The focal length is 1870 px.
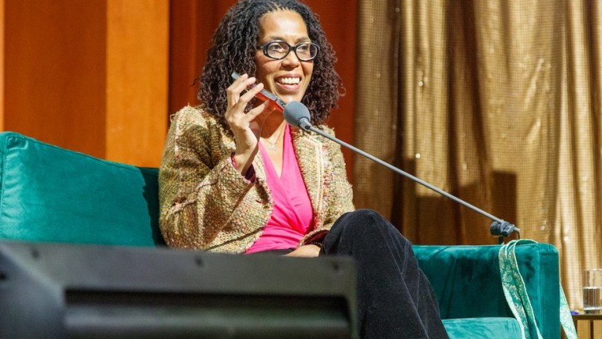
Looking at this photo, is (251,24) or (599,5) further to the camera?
(599,5)

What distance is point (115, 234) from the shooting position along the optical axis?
4.11 m

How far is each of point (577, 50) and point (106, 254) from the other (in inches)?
191

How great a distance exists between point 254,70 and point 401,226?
64.9 inches

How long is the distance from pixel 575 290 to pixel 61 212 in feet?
8.33

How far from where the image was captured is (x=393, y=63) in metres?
5.92

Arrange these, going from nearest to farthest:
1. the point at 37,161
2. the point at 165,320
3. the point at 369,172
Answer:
the point at 165,320 < the point at 37,161 < the point at 369,172

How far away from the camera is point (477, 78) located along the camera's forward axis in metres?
6.00

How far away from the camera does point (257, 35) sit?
437cm

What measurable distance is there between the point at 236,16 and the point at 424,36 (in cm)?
151

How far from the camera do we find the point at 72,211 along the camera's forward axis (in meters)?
3.96

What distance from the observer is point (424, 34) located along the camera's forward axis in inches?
231

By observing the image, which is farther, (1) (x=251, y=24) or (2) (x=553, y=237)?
(2) (x=553, y=237)

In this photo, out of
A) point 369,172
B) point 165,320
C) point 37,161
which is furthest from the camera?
point 369,172

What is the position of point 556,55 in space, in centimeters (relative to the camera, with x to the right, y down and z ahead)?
(83, -37, 609)

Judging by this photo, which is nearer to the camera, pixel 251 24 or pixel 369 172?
pixel 251 24

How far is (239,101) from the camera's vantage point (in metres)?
3.70

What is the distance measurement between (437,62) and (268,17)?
5.30ft

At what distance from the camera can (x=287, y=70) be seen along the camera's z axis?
4.29 metres

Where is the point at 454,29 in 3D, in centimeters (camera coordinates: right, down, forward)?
(50, -45, 604)

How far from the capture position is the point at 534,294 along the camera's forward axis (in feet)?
13.3

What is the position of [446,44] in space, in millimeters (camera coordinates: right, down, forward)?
(466, -400, 5990)

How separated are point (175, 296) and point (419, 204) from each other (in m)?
4.44
